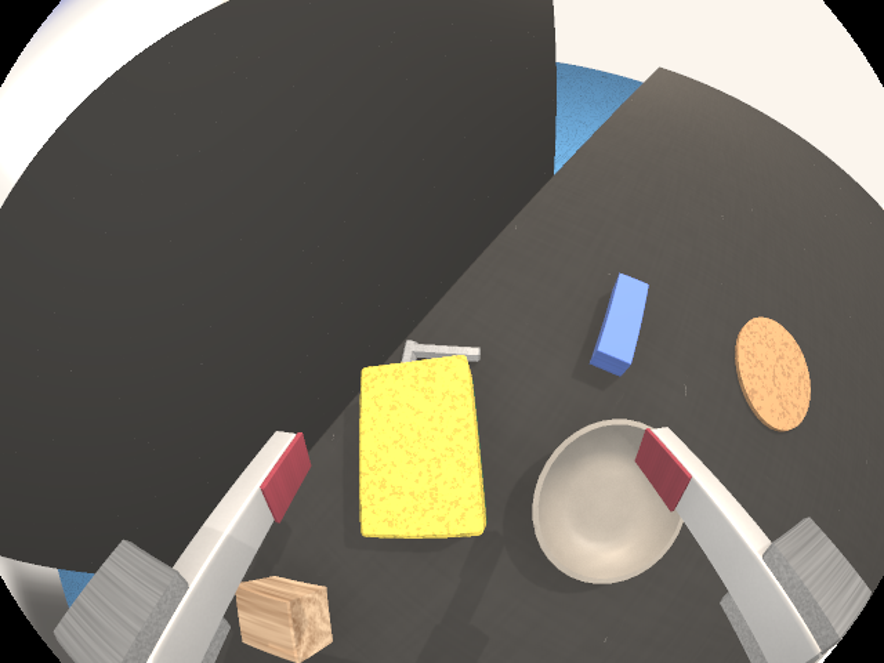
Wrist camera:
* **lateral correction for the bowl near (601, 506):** right
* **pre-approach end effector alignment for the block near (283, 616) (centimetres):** left 9.5, then down 11.3
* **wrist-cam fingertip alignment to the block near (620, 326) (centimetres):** right 9.6, then up 1.6
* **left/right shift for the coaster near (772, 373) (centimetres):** right 24.0
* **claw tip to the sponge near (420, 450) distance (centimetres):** 6.5
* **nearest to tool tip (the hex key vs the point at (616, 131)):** hex key
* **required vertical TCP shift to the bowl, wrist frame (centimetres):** down 7.2
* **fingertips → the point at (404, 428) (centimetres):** 7.2
